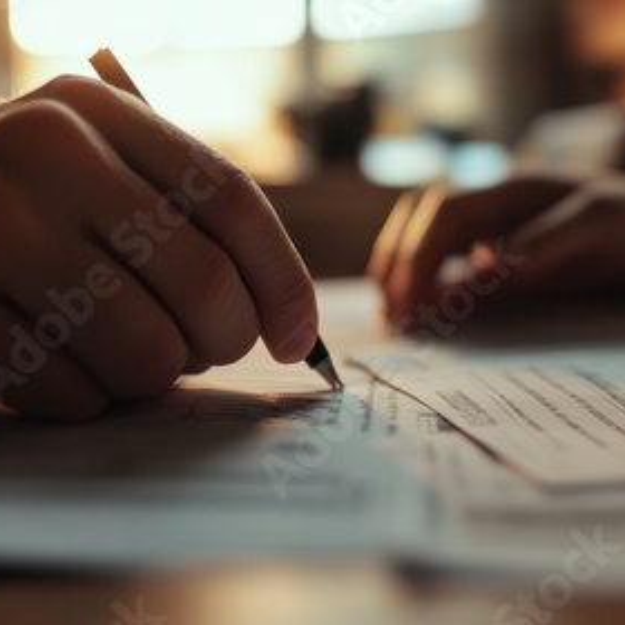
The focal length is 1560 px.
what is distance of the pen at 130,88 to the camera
approx. 46.9 cm
